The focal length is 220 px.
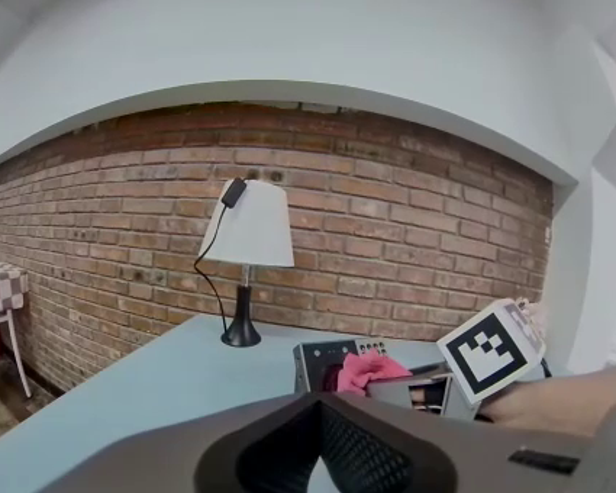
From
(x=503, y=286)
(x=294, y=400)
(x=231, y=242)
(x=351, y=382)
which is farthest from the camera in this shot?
(x=503, y=286)

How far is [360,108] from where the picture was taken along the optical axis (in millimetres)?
599

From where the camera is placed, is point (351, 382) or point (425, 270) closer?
point (351, 382)

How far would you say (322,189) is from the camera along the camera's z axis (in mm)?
643

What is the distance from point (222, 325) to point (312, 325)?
265mm

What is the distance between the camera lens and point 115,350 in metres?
0.636

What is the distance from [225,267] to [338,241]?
1.143ft

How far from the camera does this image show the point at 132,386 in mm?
244

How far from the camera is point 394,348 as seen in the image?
1.811 ft

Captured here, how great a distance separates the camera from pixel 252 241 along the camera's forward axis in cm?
41.6

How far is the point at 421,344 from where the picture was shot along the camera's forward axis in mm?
594

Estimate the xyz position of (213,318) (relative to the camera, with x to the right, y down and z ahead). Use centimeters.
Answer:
(-28.5, 20.9, 59.9)

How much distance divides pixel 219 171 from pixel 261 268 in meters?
0.331

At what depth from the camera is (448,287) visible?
622 mm

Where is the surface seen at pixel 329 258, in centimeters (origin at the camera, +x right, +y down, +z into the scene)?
(6.4, 3.5, 63.4)

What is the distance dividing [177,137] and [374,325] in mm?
895

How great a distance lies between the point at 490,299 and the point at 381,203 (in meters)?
0.510

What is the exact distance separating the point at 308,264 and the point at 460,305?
51.9 centimetres

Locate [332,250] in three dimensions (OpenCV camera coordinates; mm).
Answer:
(72, 10, 635)

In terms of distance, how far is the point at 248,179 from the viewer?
0.649 m

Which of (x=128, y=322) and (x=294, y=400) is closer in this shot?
(x=294, y=400)

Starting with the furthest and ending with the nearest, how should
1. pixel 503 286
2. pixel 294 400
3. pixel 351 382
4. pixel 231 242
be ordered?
pixel 503 286 > pixel 231 242 > pixel 351 382 > pixel 294 400

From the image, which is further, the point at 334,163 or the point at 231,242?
the point at 334,163
